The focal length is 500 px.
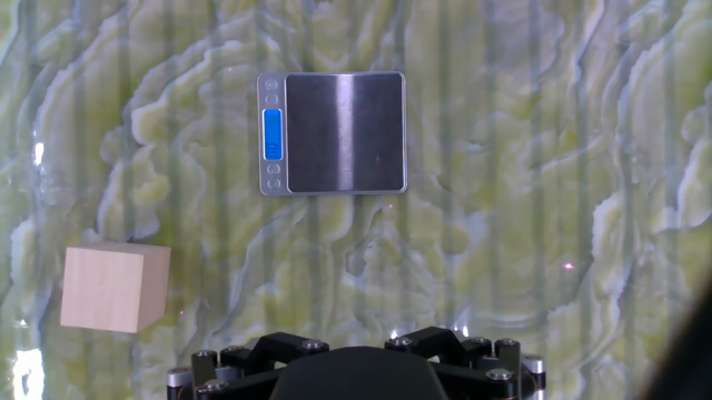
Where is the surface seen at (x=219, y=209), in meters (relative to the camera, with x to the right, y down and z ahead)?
(-0.125, 0.002, 0.445)

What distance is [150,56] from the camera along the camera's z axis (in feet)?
1.446

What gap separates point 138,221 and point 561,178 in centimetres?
37.7

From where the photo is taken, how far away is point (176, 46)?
1.447ft

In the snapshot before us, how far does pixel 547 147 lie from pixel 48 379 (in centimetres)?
48.9

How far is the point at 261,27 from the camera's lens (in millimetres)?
442

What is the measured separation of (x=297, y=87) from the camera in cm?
43.0

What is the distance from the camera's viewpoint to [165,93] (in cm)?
44.2

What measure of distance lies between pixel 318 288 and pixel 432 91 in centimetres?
20.2

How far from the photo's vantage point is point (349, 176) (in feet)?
1.417

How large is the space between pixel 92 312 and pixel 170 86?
0.199 m

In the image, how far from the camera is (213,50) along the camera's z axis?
44.2 centimetres

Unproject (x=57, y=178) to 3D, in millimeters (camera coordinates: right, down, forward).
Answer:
(-265, -25, 441)

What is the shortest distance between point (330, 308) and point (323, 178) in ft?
0.382

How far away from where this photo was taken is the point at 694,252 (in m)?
0.454

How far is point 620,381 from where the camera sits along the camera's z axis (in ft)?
1.489

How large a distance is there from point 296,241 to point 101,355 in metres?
0.198

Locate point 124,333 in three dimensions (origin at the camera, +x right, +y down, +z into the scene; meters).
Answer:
(-0.209, 0.112, 0.445)
